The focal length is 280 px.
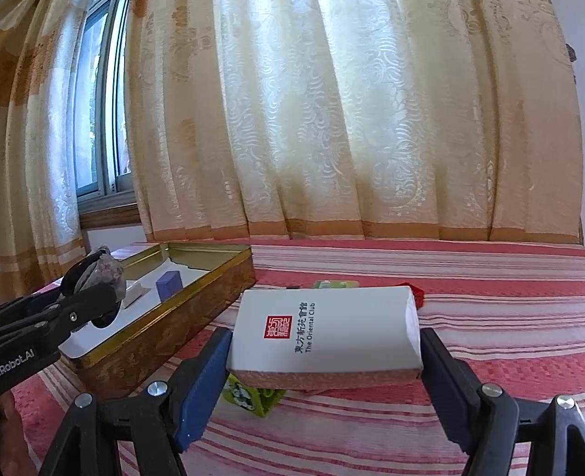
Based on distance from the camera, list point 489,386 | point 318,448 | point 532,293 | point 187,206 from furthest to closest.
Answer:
point 187,206
point 532,293
point 318,448
point 489,386

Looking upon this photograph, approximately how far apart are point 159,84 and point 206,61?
0.14 m

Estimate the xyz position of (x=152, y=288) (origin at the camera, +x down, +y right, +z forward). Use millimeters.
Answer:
(74, -216, 392)

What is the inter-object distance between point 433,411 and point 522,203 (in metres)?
0.49

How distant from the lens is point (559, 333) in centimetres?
17.7

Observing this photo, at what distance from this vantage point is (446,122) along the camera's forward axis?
1.440 ft

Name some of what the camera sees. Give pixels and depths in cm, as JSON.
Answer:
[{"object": "red seal", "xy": [278, 327], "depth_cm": 11.2}]

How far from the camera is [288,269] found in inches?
17.18

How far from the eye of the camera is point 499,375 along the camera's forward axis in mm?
158

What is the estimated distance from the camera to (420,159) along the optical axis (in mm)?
466

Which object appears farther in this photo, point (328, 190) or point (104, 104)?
point (104, 104)

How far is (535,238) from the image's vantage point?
430mm

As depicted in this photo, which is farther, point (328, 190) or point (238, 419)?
point (328, 190)

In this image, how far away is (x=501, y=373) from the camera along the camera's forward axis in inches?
6.29

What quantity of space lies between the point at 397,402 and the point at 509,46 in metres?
0.61

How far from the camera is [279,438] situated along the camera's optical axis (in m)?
0.15

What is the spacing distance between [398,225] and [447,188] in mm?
123

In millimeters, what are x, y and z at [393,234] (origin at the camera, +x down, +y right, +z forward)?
(-9, 201, 537)
